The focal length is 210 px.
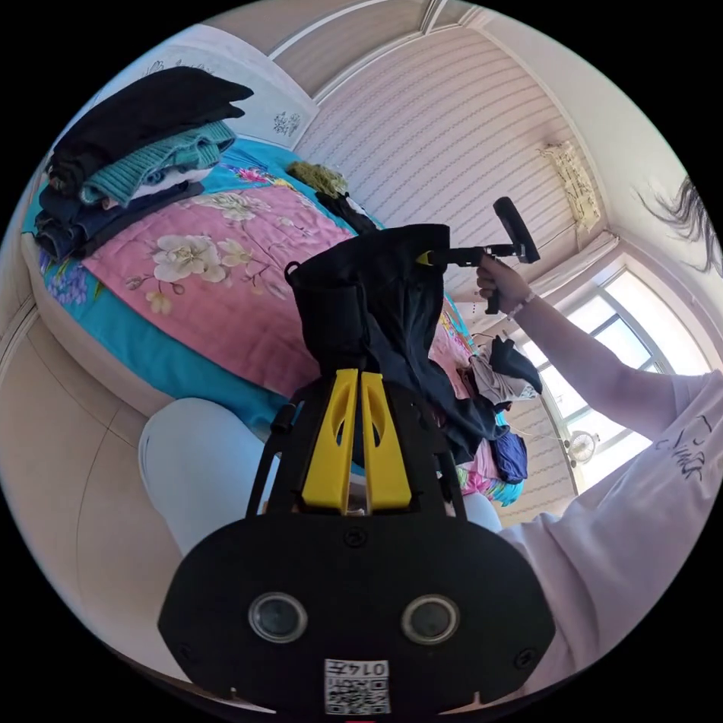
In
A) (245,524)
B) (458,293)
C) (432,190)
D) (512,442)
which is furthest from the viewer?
(458,293)

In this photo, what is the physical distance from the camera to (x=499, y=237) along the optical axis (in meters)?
1.720

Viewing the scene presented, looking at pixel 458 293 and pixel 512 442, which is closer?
pixel 512 442

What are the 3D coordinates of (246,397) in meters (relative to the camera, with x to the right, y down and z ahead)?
(-0.155, 0.047, 0.263)

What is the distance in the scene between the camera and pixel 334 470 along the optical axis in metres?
0.068

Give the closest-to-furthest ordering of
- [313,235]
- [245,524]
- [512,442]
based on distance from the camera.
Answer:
[245,524], [313,235], [512,442]

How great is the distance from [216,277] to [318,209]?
74.4cm

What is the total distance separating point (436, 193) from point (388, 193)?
42.8cm

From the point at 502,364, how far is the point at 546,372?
134.3cm

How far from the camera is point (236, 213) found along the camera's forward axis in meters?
0.429

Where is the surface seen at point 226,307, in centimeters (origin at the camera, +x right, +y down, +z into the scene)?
(-21.5, -8.8, 29.9)

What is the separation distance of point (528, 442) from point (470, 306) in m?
1.533

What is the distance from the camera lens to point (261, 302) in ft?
1.172

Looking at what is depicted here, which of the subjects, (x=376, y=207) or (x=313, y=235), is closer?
(x=313, y=235)

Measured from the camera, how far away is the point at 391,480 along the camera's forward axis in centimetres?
6.5

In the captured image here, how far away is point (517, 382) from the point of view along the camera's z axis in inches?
31.26

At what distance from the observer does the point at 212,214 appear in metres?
0.361

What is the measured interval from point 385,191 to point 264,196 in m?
1.405

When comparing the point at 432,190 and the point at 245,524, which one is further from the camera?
the point at 432,190

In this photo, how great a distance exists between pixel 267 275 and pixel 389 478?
0.451 meters

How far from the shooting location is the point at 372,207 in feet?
5.406

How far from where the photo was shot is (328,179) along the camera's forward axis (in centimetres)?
106.6

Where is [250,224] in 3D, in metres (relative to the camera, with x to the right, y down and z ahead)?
(-0.287, -0.355, 0.447)
